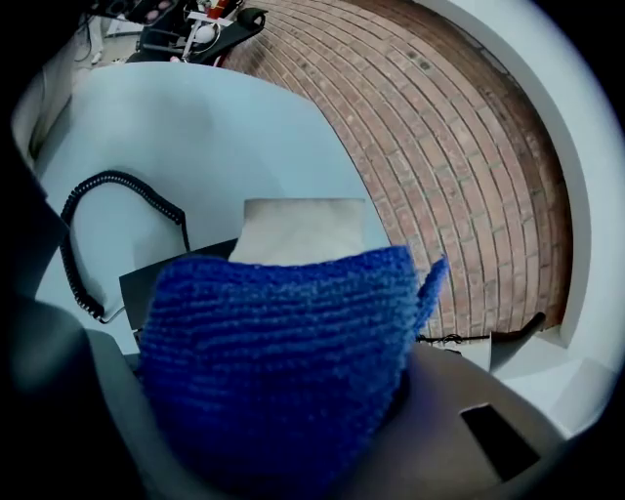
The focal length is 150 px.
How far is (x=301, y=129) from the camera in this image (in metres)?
0.365

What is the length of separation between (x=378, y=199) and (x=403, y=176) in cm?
12.4

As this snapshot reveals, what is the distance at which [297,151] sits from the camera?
0.322m

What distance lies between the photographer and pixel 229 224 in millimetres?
179

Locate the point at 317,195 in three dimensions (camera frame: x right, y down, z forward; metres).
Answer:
(0.011, -0.119, 0.323)

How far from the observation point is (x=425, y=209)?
41.6 cm

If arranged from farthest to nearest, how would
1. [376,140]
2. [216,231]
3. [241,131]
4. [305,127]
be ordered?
[376,140]
[305,127]
[241,131]
[216,231]

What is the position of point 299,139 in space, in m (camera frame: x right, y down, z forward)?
(-0.037, -0.293, 0.343)

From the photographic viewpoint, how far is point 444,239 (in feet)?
1.306

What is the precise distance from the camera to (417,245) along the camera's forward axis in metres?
0.467

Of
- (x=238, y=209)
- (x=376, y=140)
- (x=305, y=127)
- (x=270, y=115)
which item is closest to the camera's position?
(x=238, y=209)

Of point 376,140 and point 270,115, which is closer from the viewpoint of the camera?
point 270,115

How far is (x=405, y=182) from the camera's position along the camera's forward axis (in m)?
0.430

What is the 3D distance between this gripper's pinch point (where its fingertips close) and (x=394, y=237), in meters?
0.525

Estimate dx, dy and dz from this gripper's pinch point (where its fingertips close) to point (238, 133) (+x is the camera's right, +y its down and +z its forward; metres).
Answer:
(-0.136, -0.275, 0.118)

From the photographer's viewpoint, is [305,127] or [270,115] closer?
[270,115]

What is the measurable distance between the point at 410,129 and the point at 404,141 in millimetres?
46

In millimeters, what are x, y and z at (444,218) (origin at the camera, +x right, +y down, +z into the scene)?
(430, -97, 381)

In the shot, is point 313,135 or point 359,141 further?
point 359,141

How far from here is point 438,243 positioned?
41.4cm

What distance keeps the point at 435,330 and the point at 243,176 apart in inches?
33.14

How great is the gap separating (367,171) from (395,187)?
0.124m

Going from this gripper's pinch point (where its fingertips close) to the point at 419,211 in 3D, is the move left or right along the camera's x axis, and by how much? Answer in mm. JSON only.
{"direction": "right", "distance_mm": 369}

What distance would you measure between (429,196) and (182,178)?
61.2cm

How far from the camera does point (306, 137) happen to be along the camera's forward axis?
14.51 inches

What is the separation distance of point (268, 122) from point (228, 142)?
14.7 cm
